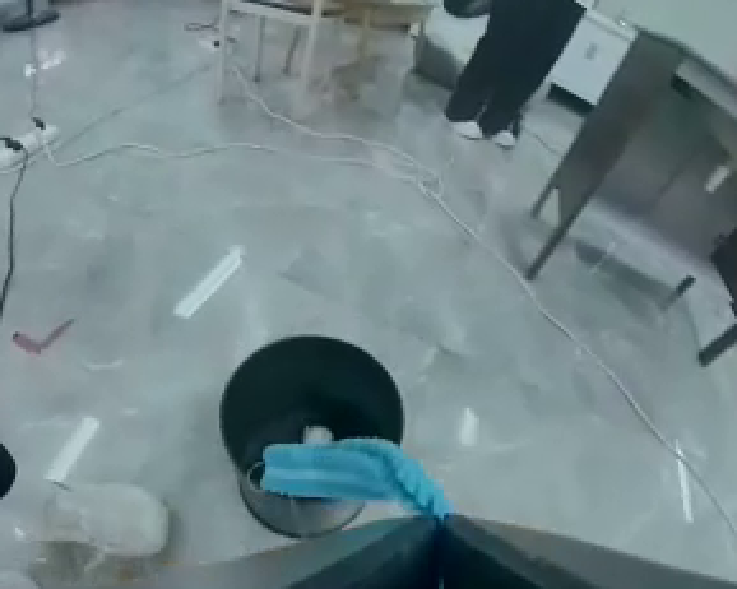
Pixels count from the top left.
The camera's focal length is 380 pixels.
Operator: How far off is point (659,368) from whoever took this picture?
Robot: 3.1ft.
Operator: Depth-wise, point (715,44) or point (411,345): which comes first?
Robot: Point (411,345).
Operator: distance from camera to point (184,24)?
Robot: 7.0ft.
